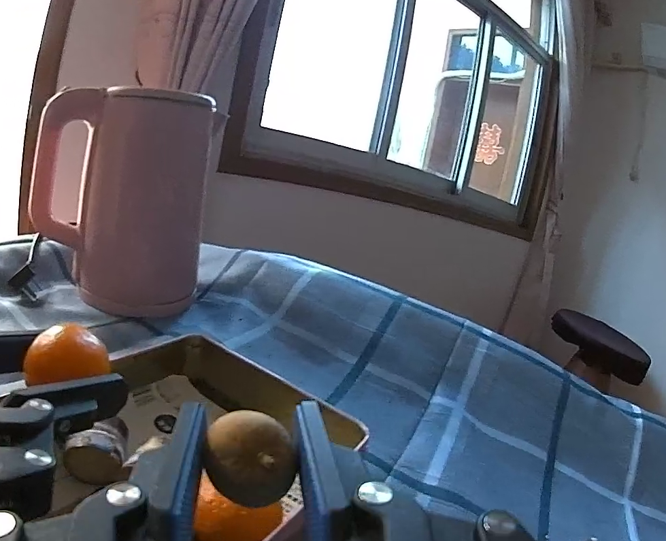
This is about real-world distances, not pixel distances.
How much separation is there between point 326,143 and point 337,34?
1.343ft

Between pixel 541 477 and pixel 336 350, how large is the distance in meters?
0.228

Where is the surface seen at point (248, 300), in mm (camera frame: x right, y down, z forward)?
(-92, 32, 446)

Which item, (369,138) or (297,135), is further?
(369,138)

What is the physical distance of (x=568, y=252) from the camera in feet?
7.540

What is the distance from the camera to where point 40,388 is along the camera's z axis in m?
0.106

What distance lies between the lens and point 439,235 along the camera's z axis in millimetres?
1781

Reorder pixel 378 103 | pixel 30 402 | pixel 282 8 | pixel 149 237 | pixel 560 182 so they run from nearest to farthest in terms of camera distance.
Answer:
pixel 30 402 < pixel 149 237 < pixel 282 8 < pixel 378 103 < pixel 560 182

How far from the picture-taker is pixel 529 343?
7.433 feet

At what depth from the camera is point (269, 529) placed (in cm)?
15.9

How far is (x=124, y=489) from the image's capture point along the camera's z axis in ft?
0.220

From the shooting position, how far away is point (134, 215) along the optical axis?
0.358 m

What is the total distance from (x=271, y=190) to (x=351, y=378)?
973 mm

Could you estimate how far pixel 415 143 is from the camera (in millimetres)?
1684

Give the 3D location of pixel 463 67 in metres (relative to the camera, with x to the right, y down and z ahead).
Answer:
(0.643, -0.934, 1.706)

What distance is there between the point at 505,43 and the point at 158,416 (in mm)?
2288

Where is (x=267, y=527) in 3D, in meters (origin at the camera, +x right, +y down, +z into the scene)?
(-0.025, 0.114, 0.159)

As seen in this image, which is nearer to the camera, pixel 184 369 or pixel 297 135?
pixel 184 369

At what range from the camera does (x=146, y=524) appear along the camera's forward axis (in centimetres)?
6.3

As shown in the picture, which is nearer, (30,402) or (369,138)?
(30,402)

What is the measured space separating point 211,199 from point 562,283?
2.159 meters

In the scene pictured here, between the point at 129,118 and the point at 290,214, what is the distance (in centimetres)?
99.2

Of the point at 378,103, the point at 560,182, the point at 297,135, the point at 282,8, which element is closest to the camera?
the point at 282,8
